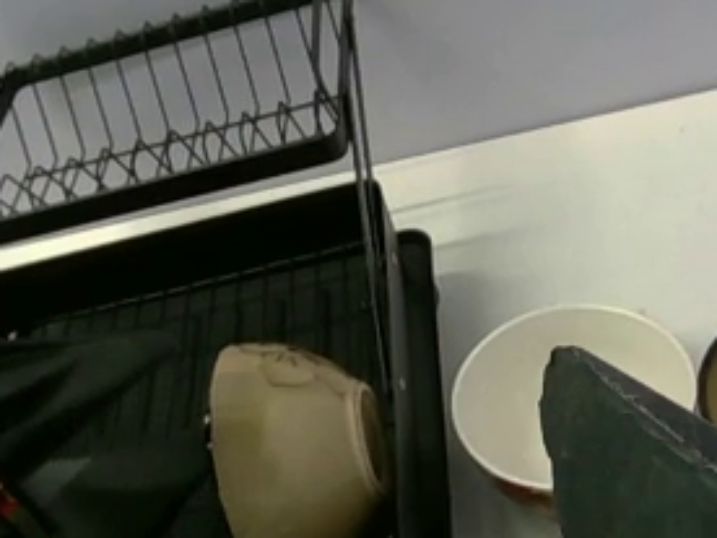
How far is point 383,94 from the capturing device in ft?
2.47

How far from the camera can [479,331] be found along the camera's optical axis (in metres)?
0.64

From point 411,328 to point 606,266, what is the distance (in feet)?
0.48

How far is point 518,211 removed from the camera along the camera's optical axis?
2.315ft

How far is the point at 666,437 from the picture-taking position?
10.8 cm

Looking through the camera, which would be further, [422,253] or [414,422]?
[422,253]

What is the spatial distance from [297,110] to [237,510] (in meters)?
0.34

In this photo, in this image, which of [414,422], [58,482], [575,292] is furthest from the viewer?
[575,292]

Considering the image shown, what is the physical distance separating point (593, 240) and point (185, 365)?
27.1 centimetres

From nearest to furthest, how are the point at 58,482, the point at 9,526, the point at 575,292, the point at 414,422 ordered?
the point at 9,526, the point at 58,482, the point at 414,422, the point at 575,292

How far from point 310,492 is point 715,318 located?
0.907ft

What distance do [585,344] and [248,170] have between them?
204 millimetres

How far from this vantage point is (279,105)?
2.434 feet

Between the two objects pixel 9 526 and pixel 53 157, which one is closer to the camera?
pixel 9 526

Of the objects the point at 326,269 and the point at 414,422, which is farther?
the point at 326,269

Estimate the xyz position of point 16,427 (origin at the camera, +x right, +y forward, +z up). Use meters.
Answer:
(-0.126, 0.370, -0.058)

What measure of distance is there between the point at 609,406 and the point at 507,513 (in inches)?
16.62

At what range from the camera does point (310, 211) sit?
0.65m

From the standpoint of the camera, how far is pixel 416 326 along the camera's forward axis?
1.882 ft

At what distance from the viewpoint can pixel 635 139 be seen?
2.380ft

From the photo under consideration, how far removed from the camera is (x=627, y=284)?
628mm

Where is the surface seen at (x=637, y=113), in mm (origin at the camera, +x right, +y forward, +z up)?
(198, 744, 112)

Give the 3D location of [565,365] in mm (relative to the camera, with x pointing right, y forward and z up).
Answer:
(28, 142, -13)
